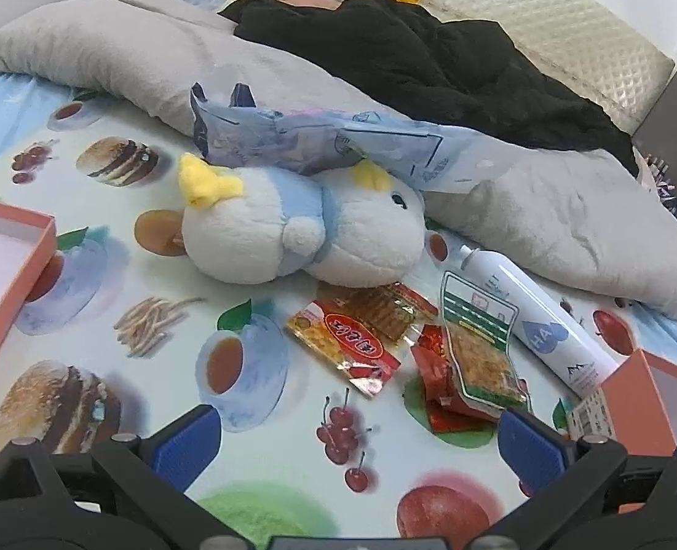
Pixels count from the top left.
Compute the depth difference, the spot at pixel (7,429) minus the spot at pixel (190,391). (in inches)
Around -3.2 inches
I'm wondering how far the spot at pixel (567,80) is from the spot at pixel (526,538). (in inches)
Around 79.8 inches
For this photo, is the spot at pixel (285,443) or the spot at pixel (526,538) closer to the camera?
The spot at pixel (526,538)
